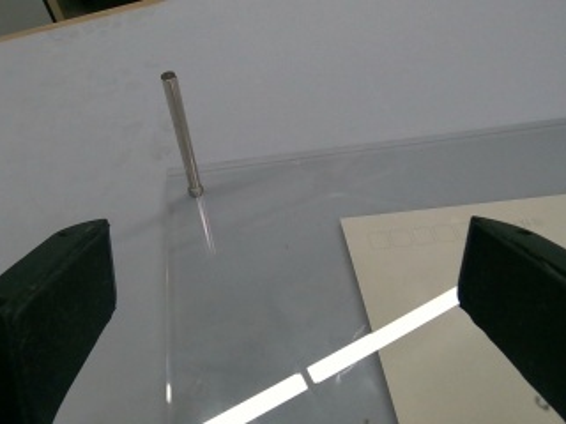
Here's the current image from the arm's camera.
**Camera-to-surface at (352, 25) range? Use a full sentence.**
The surface at (352, 25) sits 30.2 cm from the camera.

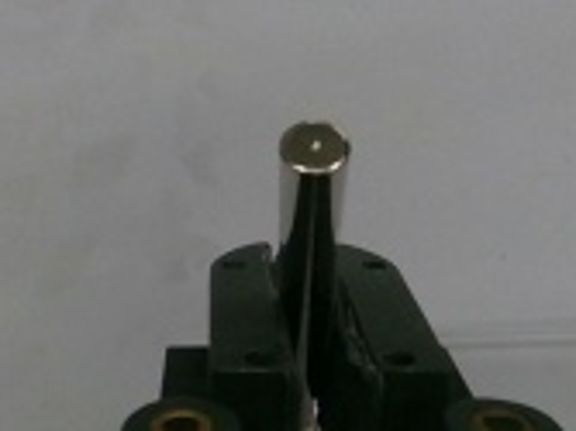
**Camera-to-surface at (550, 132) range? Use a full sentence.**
The surface at (550, 132) sits 16.1 cm from the camera.

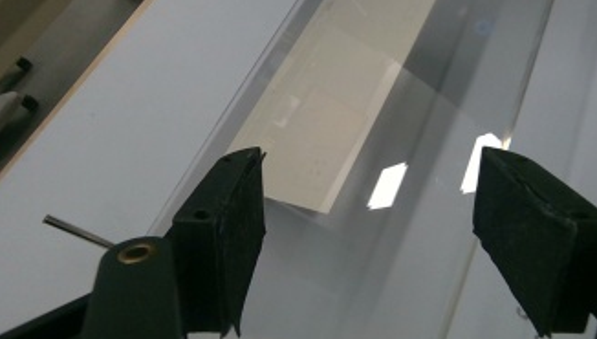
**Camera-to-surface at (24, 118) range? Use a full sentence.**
The surface at (24, 118) sits 169.5 cm from the camera.

